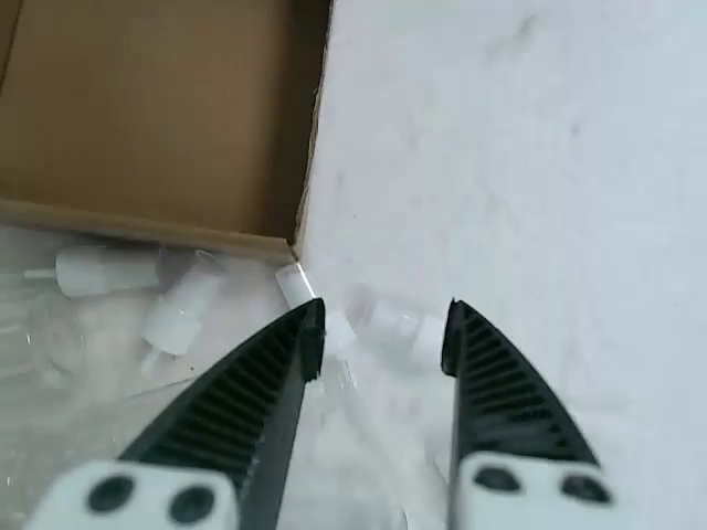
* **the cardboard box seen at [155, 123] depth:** 25.1 cm.
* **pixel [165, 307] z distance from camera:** 22.5 cm.
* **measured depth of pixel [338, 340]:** 23.0 cm.
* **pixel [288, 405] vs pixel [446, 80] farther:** Pixel [446, 80].
